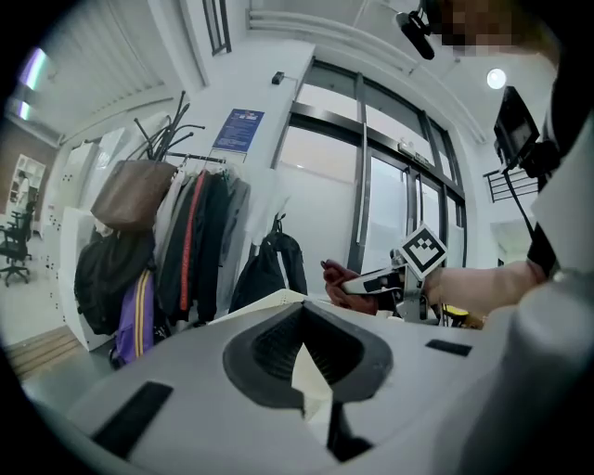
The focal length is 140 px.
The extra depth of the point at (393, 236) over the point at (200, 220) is 0.90 m.
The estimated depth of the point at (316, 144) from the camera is 1.42 m.
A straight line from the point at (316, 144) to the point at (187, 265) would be 1.62 m long.
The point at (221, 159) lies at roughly 0.74 m from the camera.
